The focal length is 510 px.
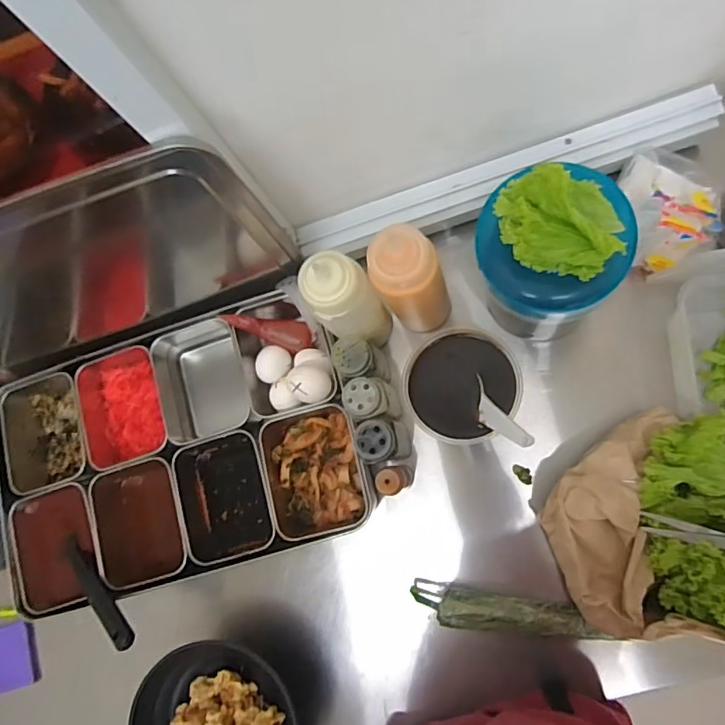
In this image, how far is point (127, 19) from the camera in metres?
0.341

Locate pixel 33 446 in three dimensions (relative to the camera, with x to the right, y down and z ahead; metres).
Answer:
(-0.420, 0.109, 0.688)

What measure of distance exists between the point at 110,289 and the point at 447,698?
688 millimetres

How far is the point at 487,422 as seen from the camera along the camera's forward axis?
1.585ft

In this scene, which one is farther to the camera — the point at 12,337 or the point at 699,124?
the point at 12,337

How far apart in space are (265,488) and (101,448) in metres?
0.228

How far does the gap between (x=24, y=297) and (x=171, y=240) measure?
224mm

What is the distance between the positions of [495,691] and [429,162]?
1.936 ft

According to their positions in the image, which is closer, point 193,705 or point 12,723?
point 193,705

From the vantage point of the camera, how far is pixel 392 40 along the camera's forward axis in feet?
1.560

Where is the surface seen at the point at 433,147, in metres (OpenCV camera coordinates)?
(0.079, -0.232, 0.559)

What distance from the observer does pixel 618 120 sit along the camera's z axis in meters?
0.570

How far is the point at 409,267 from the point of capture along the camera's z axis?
1.516ft

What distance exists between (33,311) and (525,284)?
0.667 m

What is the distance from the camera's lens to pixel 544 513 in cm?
50.0

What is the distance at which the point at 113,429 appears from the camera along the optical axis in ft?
2.168

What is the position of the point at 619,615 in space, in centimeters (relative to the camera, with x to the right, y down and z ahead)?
(22.3, 22.0, 41.9)

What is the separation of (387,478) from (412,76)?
1.298 feet

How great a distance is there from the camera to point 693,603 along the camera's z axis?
0.411 meters

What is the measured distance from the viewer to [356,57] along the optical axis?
47.6 cm

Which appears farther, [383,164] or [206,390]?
[206,390]

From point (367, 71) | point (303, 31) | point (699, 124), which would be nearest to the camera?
point (303, 31)

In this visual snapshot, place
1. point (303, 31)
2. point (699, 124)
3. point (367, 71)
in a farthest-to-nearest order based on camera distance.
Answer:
point (699, 124) → point (367, 71) → point (303, 31)
